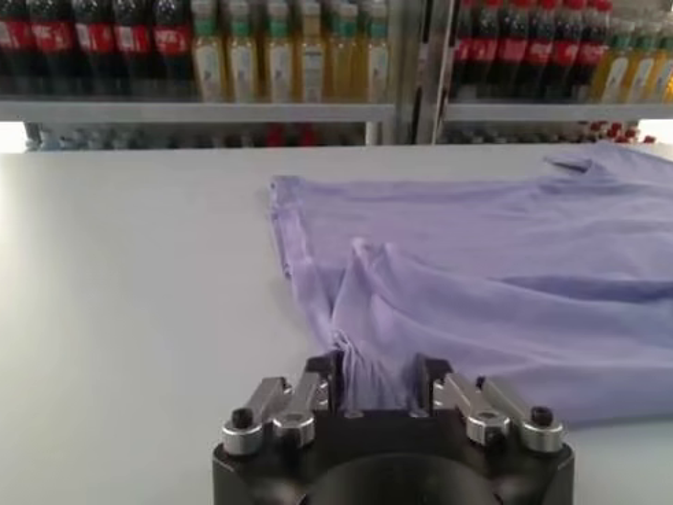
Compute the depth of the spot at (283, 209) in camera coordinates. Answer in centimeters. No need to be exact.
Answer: around 37 cm
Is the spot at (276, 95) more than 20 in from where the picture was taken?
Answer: yes
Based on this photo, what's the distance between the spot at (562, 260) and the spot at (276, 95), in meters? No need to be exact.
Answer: around 0.79 m
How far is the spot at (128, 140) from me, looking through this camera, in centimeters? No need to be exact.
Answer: around 111 cm
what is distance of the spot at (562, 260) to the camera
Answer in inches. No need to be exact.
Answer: around 13 in
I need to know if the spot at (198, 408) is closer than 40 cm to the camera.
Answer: yes
